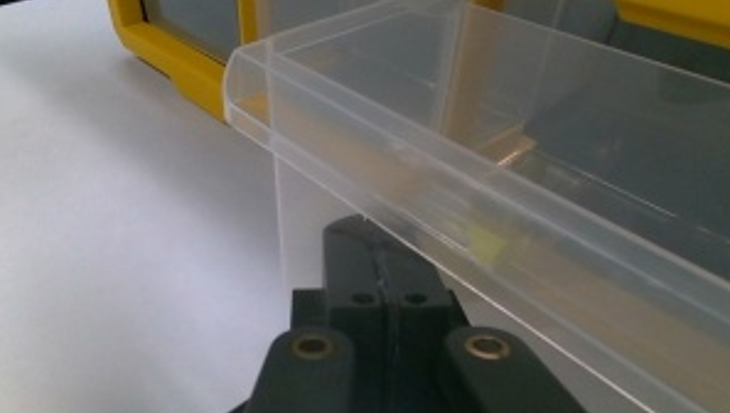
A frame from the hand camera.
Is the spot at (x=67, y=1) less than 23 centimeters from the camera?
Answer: No
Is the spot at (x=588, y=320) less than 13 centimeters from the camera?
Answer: Yes
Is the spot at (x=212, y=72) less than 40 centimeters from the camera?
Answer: Yes
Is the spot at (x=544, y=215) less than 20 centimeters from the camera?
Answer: Yes
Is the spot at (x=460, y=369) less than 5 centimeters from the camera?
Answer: No
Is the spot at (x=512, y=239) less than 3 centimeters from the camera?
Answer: No
